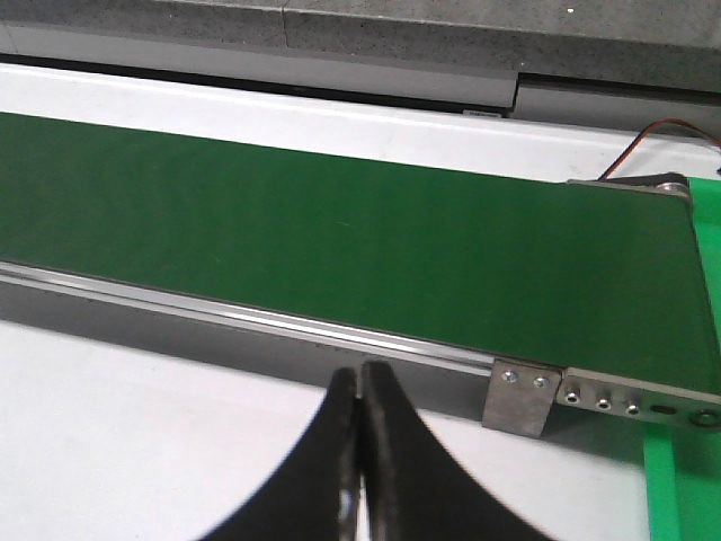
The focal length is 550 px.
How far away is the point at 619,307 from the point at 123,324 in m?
0.315

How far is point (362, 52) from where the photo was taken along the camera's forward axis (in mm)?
523

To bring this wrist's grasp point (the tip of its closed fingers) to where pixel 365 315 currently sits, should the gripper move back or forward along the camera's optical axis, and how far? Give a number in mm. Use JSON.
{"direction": "forward", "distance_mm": 188}

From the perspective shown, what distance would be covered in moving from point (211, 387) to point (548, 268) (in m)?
0.219

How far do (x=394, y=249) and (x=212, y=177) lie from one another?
0.475 ft

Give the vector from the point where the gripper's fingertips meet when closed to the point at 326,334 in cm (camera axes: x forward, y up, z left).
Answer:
(19.1, -1.1, 2.0)

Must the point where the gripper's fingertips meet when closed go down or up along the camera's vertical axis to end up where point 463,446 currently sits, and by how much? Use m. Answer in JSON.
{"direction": "down", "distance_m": 0.077}

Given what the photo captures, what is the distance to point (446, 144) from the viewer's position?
52.2cm

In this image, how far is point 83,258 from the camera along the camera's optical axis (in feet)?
1.120

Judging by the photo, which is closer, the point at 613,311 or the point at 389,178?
the point at 613,311

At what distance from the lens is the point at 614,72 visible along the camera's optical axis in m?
0.479

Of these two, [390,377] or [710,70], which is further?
[710,70]

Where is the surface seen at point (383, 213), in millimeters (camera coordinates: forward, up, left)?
(360, 28, -17)

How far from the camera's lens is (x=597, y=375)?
272 mm

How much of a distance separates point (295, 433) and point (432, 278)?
12.2 centimetres

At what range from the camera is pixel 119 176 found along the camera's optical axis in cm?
39.6

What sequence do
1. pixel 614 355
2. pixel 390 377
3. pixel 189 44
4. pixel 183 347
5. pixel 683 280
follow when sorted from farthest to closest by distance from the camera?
pixel 189 44 > pixel 183 347 > pixel 683 280 > pixel 614 355 > pixel 390 377

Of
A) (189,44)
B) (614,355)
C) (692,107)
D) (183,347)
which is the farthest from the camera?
(189,44)

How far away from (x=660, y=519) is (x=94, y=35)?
2.158ft

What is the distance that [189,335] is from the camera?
0.365 metres

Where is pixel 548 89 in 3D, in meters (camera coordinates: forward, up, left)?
(0.525, 0.158, -0.180)

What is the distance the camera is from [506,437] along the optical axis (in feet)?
1.063

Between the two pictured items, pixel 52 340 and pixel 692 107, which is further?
pixel 692 107

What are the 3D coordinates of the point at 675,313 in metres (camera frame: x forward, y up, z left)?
(0.297, -0.030, -0.169)

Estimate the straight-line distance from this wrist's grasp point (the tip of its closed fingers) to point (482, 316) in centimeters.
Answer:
19.5

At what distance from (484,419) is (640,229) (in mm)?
150

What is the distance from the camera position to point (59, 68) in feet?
2.167
